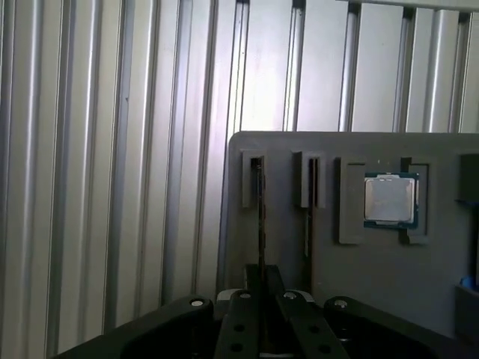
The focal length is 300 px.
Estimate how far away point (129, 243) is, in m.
0.20
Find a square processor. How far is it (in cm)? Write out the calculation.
Pixel: (391, 194)
Opposite edges: (390, 227), (391, 173)
Size in pixels = sqrt((391 - 390)^2 + (227 - 173)^2) = 54 px
Actual size: about 3.7 cm
Depth = focal length * actual size / size in pixels = 300 * 3.7 / 54 = 20.6 cm
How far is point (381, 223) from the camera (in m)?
0.20
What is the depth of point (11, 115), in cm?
20.0
